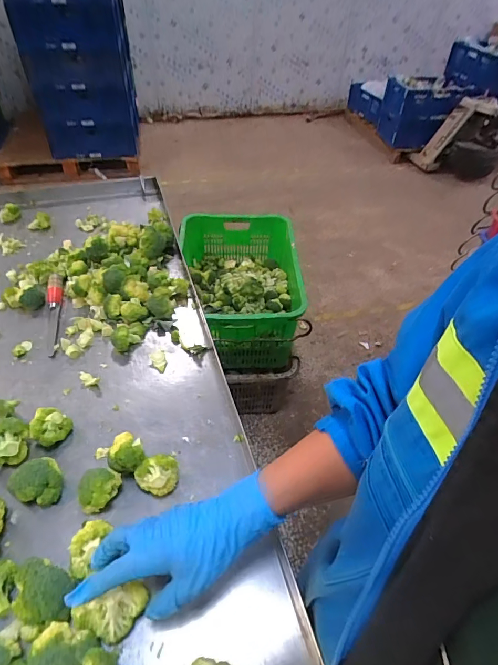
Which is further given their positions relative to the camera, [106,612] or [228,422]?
[228,422]

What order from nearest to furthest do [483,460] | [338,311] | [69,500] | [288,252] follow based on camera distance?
1. [483,460]
2. [69,500]
3. [288,252]
4. [338,311]

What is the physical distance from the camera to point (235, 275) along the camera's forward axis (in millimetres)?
1371

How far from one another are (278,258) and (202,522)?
52.39 inches

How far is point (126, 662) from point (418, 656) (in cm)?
30.4

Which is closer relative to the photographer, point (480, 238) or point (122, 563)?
point (122, 563)

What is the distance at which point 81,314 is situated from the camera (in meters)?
0.72

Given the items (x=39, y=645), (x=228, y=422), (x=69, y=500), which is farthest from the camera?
(x=228, y=422)

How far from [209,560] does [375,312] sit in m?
1.73

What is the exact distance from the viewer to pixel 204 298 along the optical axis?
4.387 feet

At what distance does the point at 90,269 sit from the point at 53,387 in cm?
27.9

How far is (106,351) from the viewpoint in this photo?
0.66 meters

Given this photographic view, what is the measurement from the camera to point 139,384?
0.61 meters

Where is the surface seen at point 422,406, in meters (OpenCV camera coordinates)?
(0.103, 0.044, 0.230)

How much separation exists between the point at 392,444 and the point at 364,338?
161.2cm

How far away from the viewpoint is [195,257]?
4.941ft

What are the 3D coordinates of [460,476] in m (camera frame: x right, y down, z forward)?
(0.103, 0.071, 0.190)

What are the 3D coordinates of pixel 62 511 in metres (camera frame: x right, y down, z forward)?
(-0.227, 0.217, 0.473)

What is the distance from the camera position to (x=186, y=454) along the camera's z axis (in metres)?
0.53

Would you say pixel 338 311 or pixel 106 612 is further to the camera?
pixel 338 311

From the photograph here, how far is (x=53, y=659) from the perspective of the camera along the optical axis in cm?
34.8

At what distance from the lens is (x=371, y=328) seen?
1831mm

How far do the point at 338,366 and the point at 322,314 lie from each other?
313mm
